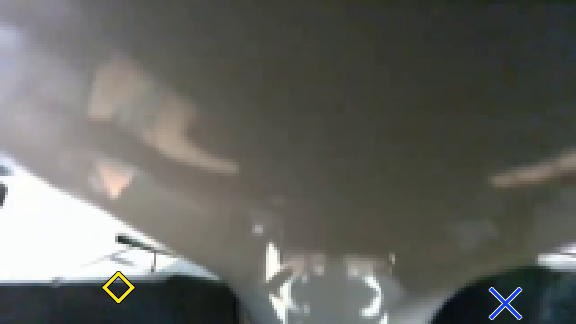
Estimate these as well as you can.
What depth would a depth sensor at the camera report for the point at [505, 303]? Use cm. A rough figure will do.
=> 4
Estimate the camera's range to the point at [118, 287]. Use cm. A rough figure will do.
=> 4
